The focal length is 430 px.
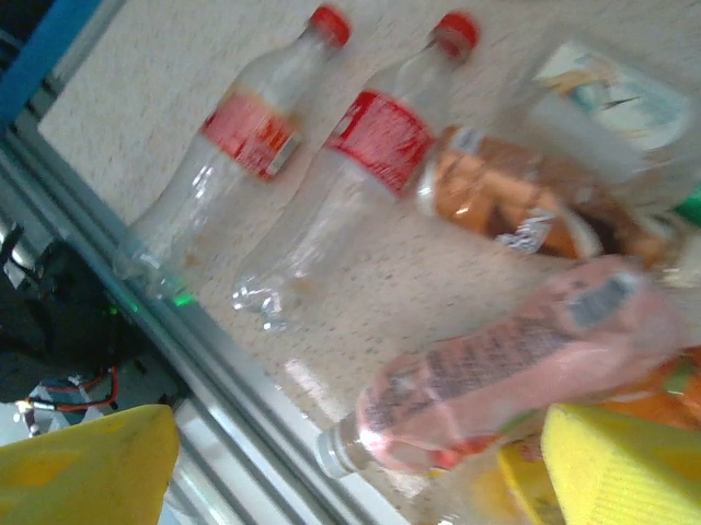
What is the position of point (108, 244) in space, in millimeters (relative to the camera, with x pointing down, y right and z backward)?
(-21, -223, -390)

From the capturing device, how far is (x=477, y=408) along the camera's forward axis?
0.711 feet

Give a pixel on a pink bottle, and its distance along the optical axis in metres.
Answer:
[516,362], 0.217 metres

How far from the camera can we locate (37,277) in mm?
396

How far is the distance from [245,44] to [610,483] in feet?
1.302

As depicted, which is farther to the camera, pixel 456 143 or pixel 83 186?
pixel 83 186

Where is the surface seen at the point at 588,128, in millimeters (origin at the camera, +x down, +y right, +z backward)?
(-75, 128, -230)

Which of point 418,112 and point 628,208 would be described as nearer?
point 628,208

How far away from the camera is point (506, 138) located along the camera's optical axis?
0.964 ft

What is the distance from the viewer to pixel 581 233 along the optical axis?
230mm

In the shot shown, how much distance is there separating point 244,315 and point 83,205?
8.35 inches

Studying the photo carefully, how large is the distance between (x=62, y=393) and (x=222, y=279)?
184 millimetres

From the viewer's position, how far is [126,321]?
0.365 metres

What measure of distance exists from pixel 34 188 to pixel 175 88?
0.186m

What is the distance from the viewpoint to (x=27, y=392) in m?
0.289

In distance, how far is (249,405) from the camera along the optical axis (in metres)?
0.328

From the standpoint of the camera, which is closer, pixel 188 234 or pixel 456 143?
pixel 456 143

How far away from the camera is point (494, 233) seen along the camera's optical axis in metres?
0.246
